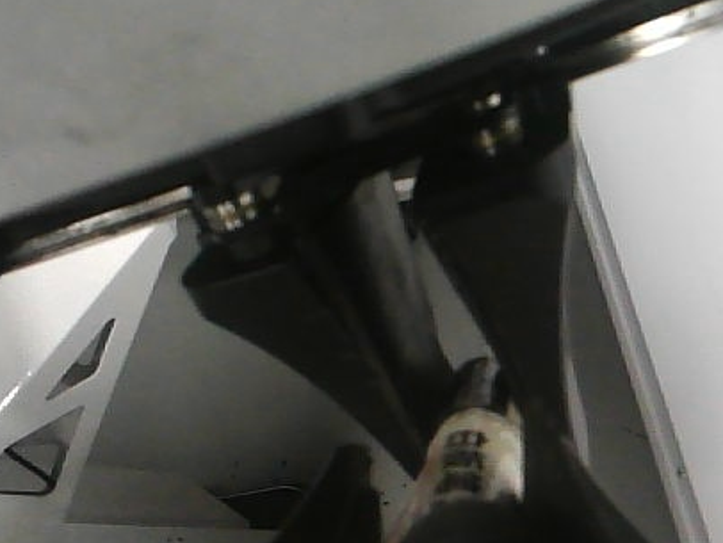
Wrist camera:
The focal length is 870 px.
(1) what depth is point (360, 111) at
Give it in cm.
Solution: Point (360, 111) lies at roughly 11.8 centimetres from the camera.
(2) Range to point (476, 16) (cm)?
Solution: Point (476, 16) has a depth from the camera of 9.0 centimetres.
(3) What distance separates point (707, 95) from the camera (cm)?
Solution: The z-distance from the camera to point (707, 95) is 45.2 centimetres.
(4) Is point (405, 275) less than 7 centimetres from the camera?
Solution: No.
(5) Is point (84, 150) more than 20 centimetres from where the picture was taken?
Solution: No.
